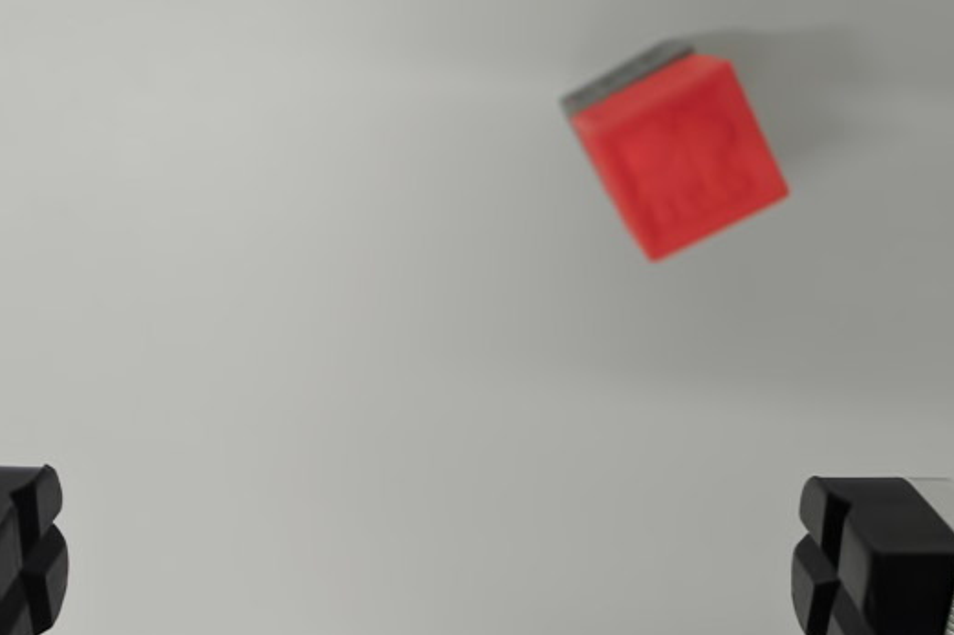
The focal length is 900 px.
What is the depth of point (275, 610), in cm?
49.7
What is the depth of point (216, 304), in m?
0.457
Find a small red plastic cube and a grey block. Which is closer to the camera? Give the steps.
Small red plastic cube: at (680, 158), depth: about 33.2 cm
Grey block: at (632, 77), depth: about 37.7 cm
Compare the depths: 33.2 < 37.7
Answer: small red plastic cube
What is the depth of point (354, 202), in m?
0.444
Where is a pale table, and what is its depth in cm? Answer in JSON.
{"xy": [216, 176], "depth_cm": 44.2}
